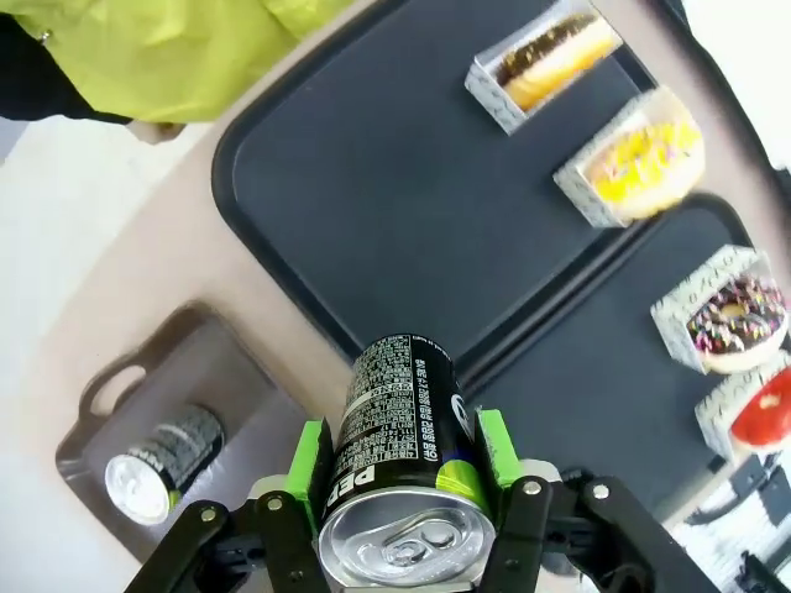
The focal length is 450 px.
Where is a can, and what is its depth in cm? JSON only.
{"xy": [408, 524], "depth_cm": 10.4}
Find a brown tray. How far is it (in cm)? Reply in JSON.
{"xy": [193, 361], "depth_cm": 34.7}
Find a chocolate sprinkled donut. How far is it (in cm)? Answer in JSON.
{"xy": [718, 332], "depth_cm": 27.6}
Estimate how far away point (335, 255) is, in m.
0.331
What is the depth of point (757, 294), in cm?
27.0
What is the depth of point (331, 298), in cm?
33.8
